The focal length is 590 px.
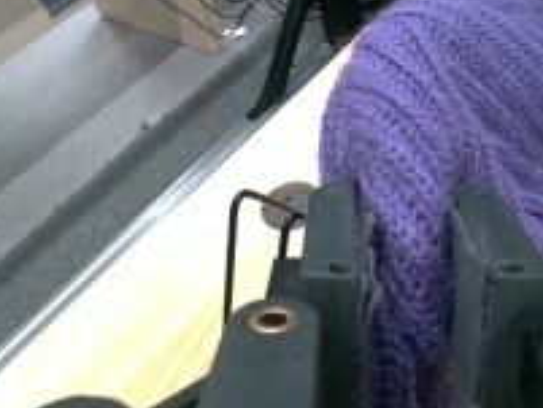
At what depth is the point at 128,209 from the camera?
1350mm

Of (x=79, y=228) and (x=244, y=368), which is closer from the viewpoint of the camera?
(x=244, y=368)

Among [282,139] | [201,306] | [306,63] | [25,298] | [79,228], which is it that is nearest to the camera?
[201,306]

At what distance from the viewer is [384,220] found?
0.298ft

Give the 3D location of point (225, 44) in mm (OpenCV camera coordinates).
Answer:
(-124, -444, 1643)

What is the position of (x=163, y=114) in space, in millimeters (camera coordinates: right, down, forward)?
(-270, -228, 1523)

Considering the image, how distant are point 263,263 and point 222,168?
11.0cm

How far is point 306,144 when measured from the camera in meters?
0.498

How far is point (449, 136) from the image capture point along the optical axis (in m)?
0.095

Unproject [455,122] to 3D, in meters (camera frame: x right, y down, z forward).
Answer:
(0.031, -0.014, 0.096)

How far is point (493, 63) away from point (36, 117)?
1.694 metres

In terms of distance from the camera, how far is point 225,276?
0.415 meters

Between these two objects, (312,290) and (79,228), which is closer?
(312,290)

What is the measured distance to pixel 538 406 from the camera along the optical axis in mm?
68

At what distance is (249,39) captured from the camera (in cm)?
165.0

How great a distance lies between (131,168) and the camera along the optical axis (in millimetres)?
1425

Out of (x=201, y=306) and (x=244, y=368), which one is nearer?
(x=244, y=368)

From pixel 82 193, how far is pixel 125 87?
0.371 m

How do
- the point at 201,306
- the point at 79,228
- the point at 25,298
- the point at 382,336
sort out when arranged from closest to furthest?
the point at 382,336 < the point at 201,306 < the point at 25,298 < the point at 79,228

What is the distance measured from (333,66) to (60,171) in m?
1.081

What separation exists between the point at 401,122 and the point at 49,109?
1.698 m

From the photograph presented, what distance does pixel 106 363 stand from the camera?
1.351ft

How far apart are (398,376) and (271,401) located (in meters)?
0.035
